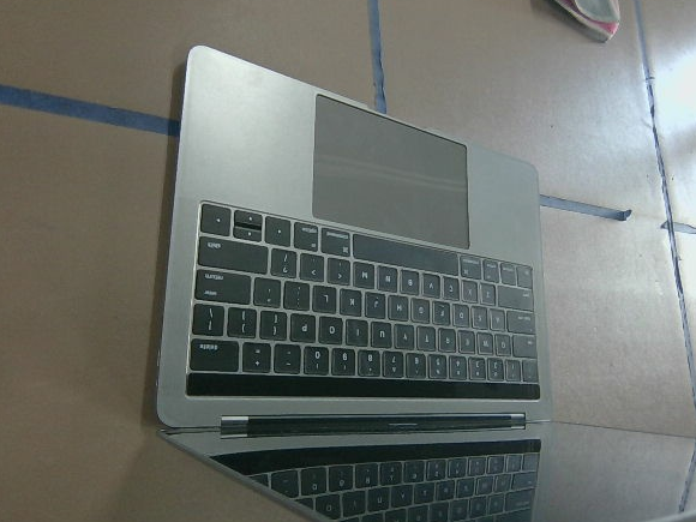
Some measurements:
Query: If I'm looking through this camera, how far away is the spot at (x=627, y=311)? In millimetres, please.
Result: approx. 537 millimetres
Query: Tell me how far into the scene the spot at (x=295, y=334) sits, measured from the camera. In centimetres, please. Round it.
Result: approx. 33 centimetres
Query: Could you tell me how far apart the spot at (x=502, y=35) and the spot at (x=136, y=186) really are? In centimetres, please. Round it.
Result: approx. 37 centimetres
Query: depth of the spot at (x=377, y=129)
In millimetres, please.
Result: approx. 397 millimetres
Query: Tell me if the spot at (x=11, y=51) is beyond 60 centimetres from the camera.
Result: no
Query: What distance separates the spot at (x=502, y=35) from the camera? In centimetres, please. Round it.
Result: approx. 51 centimetres
